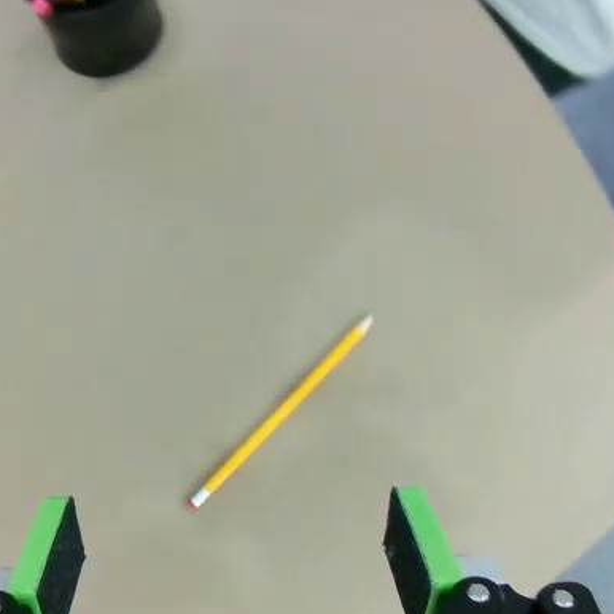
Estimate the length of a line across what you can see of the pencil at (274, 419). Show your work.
Physical span ~ 18.2 cm
Edge pixels: (191, 507), (371, 318)
Apparent span = sqrt((371 - 191)**2 + (507 - 318)**2) = 261 px
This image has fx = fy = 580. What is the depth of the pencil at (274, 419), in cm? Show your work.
Depth = focal length * physical span / apparent span = 580 * 18.2 / 261 = 40.4 cm
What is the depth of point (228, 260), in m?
0.39
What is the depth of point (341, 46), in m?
0.39
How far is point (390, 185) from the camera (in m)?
0.39
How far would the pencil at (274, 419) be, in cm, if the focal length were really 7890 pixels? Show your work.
Depth = focal length * physical span / apparent span = 7890 * 18.2 / 261 = 550.2 cm
